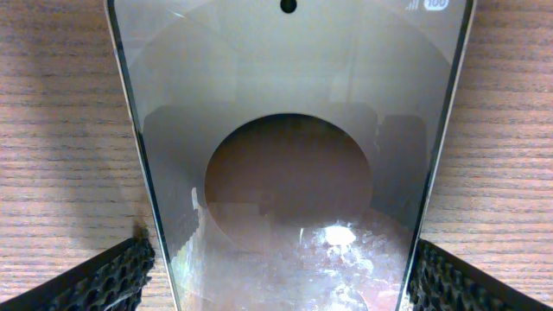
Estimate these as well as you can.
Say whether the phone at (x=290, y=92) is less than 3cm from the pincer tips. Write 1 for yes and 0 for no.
0
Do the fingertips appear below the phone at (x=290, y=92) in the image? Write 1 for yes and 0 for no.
1
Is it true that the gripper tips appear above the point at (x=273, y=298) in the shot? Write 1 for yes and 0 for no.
1
